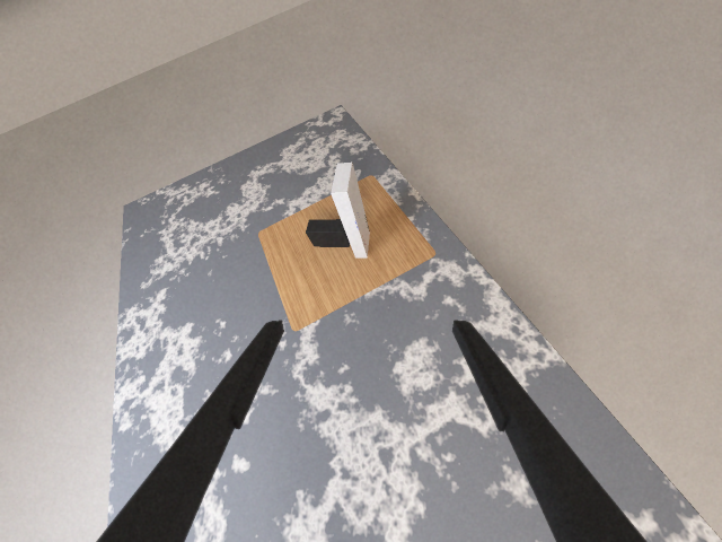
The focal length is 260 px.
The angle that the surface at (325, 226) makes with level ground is 2 degrees.
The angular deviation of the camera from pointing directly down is 30 degrees.
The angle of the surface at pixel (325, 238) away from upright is 0 degrees.
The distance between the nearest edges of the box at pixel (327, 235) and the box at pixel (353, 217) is 2 centimeters.
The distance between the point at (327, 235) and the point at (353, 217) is 13 centimeters.
